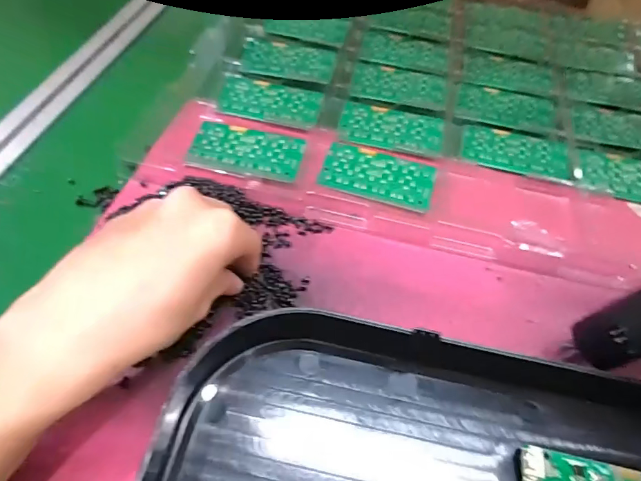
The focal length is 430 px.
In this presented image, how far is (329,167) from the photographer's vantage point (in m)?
0.362

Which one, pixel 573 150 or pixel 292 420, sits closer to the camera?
pixel 292 420

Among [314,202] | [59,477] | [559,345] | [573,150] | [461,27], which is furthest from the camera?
[461,27]

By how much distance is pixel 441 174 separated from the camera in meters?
0.366

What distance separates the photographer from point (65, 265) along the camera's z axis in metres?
0.190

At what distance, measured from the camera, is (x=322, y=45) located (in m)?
0.460

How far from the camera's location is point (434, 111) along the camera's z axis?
1.380ft

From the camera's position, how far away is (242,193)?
33.8 cm

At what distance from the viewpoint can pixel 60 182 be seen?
34.1cm

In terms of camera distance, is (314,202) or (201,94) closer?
(314,202)

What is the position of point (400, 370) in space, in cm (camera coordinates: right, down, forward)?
(5.1, 8.2, 27.3)

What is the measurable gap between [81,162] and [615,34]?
634mm

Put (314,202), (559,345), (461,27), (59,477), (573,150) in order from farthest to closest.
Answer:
(461,27)
(573,150)
(314,202)
(559,345)
(59,477)

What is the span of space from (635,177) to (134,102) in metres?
0.454

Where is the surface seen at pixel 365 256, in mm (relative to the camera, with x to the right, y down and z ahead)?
(34, 12, 324)

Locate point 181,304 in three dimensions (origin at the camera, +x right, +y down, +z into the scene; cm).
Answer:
(-6.4, 2.9, 19.8)

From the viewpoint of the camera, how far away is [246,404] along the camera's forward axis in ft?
0.814

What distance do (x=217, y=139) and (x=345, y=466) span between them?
0.875 ft

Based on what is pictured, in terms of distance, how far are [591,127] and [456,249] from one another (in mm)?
231

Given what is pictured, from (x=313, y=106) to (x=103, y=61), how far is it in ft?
0.735

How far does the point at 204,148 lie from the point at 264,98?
0.083 metres

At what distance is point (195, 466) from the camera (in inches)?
9.12

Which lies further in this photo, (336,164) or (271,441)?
(336,164)
